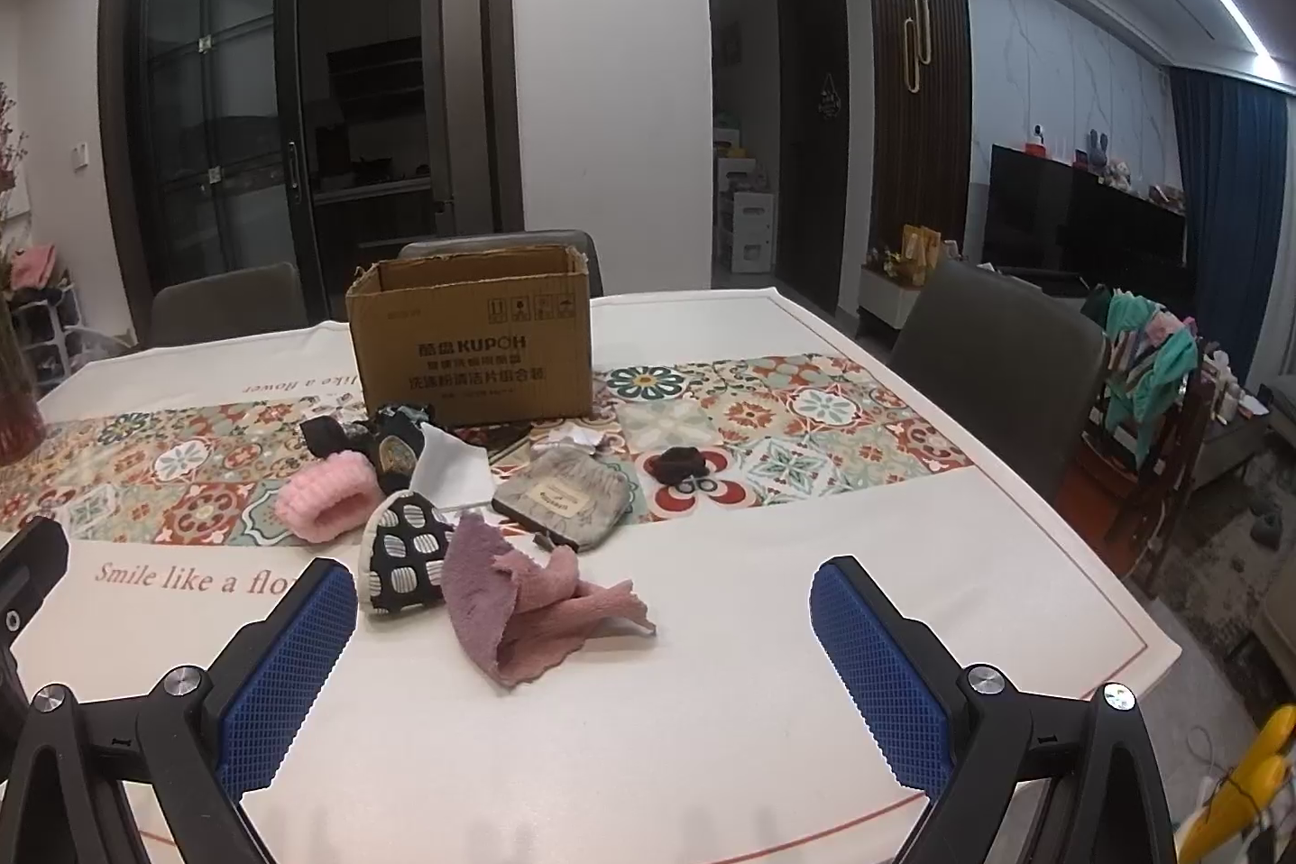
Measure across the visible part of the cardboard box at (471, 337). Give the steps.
True size ~ 22.8 cm
Opposite edges: (355, 347), (589, 328)
Size in pixels = sqrt((589 - 355)**2 + (347 - 328)**2) = 235 px
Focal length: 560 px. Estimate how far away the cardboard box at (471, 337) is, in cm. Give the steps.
Depth = focal length * true size / size in pixels = 560 * 22.8 / 235 = 54.3 cm
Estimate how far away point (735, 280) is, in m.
3.701
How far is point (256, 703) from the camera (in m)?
0.065
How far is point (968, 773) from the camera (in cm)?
4.4
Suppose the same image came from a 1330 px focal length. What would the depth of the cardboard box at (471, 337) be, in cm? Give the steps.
Depth = focal length * true size / size in pixels = 1330 * 22.8 / 235 = 129.0 cm
